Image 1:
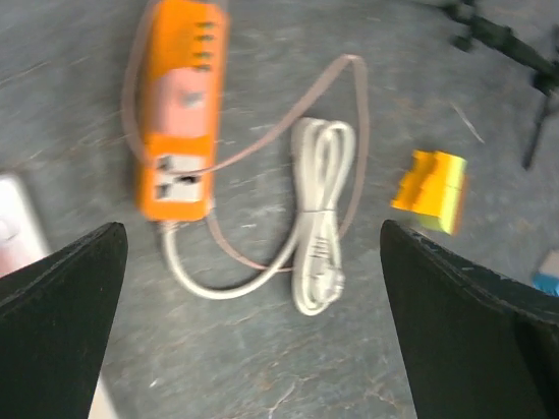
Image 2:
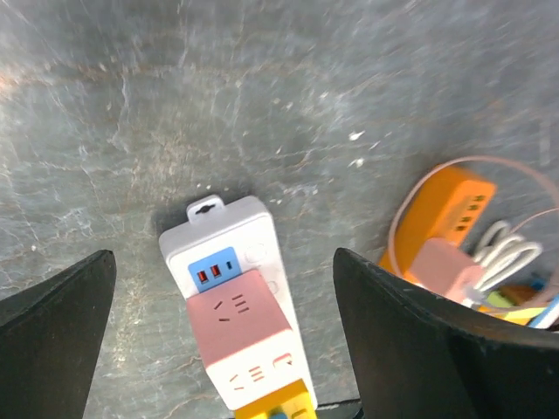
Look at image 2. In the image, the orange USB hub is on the right.
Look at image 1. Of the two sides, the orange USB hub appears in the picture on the left.
